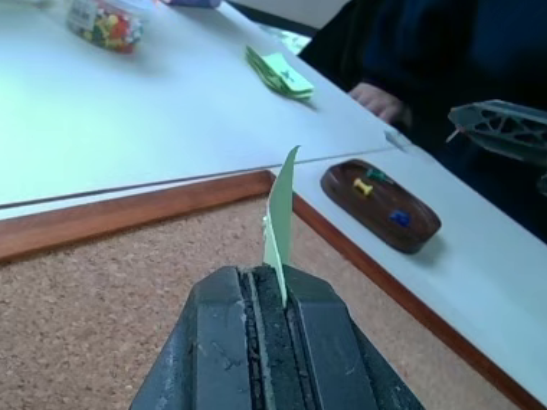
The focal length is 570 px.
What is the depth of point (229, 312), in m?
0.08
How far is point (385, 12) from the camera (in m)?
0.82
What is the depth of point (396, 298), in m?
0.33
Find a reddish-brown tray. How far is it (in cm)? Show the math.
Position in the image: (419, 232)
Endpoints: (331, 166), (428, 241)
Size in pixels = sqrt((428 - 331)**2 + (241 - 166)**2) = 123 px
True size ~ 8.8 cm
Distance = focal length * true size / size in pixels = 570 * 8.8 / 123 = 40.8 cm
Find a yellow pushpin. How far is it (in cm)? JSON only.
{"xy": [363, 186], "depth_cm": 41.8}
